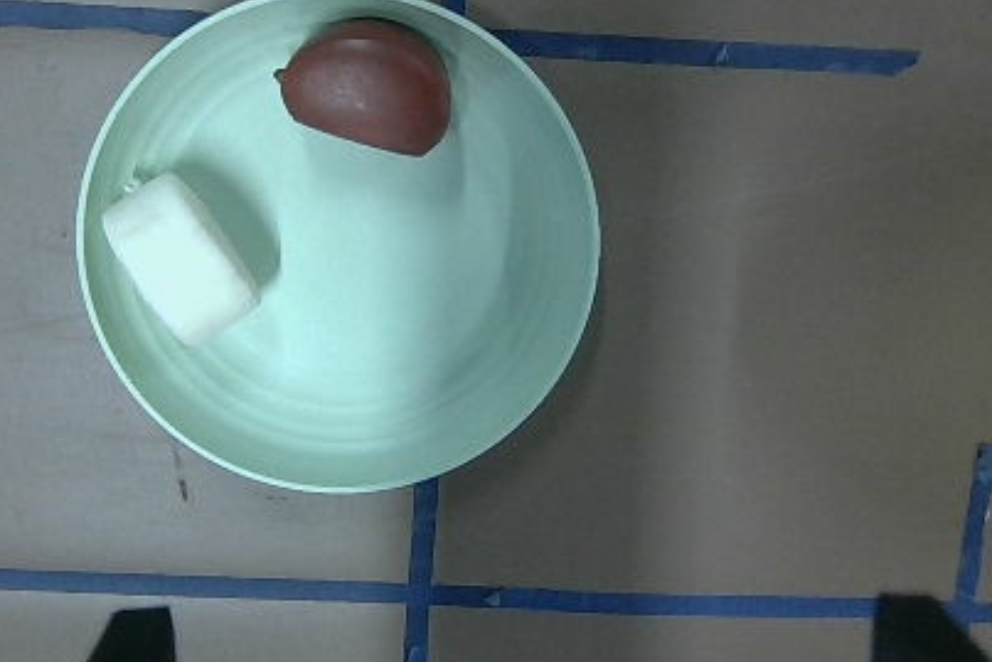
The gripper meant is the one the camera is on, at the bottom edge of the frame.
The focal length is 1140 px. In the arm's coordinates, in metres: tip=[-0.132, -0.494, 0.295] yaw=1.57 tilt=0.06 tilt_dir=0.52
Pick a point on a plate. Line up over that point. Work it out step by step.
Plate: pixel (429, 281)
Spot straight below the gripper: (440, 243)
Error right in the image: about -0.005 m
Error up in the image: about -0.016 m
Image right, in the arm's axes = (cos(yaw), sin(yaw)) = (cos(1.57), sin(1.57)) = (0.001, 1.000)
Image up, in the arm's axes = (-sin(yaw), cos(yaw)) = (-1.000, 0.001)
Move = error right * image right + error up * image up = -0.005 * (0.001, 1.000) + (-0.016) * (-1.000, 0.001) = (0.016, -0.005) m
Target = tip + move = (-0.132, -0.494) + (0.016, -0.005) = (-0.116, -0.499) m
Distance to move = sqrt(0.016^2 + (-0.005)^2) = 0.017 m
Lined up to begin with (within 0.02 m)? 0.017 < 0.02, so yes
